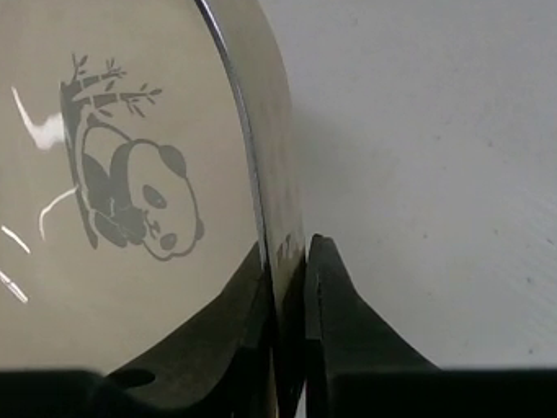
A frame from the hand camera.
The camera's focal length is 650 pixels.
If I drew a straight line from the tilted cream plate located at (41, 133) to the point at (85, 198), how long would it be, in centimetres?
2.4 cm.
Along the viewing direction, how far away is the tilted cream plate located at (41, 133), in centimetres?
19.7 cm.
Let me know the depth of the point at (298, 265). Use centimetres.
12.7 cm.
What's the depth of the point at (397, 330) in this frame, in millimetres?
277 mm.
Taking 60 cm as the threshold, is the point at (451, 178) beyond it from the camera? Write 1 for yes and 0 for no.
0
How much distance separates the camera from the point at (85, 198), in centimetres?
19.8 cm.
